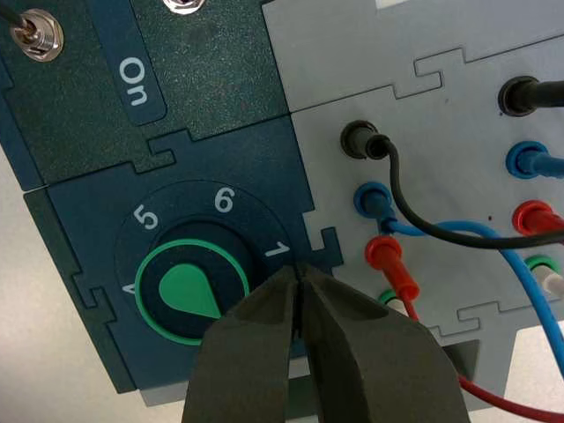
Question: The point at column 165, row 395 and the knob at column 188, row 292: which is further from the camera?
Answer: point at column 165, row 395

Question: Could you check which is nearer to the camera, the point at column 351, row 248 or the point at column 420, row 22?
Answer: point at column 420, row 22

Question: How far from the point at column 121, row 213 is the knob at column 188, row 292 (mm)? Number only.
Answer: 43

Question: Less than 80 mm from the camera: is that where the point at column 267, row 79 is? Reply YES or NO.
Answer: NO

Question: From the camera, how far is the point at column 186, row 117 (mm)? Number only.
Answer: 136

Question: Is the point at column 121, row 213 more than 300 mm from where the picture was taken? Reply YES or NO.
Answer: NO

Question: How far from the camera would you say the point at column 245, row 134 is (mm)? Number only.
Answer: 137

